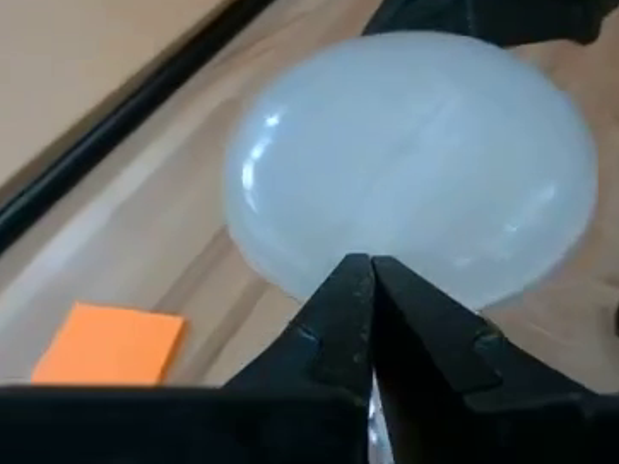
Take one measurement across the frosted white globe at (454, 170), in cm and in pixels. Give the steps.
Physical span: about 9.0 cm
Edges: (227, 159), (596, 177)
Apparent span = sqrt((596 - 227)^2 + (177 - 159)^2) = 369 px
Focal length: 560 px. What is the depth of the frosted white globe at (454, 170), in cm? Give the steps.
Depth = focal length * physical span / apparent span = 560 * 9.0 / 369 = 13.7 cm
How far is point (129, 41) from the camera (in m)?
0.58
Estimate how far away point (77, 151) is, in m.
0.42
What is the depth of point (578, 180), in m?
0.13
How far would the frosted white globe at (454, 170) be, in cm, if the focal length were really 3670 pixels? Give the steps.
Depth = focal length * physical span / apparent span = 3670 * 9.0 / 369 = 89.5 cm
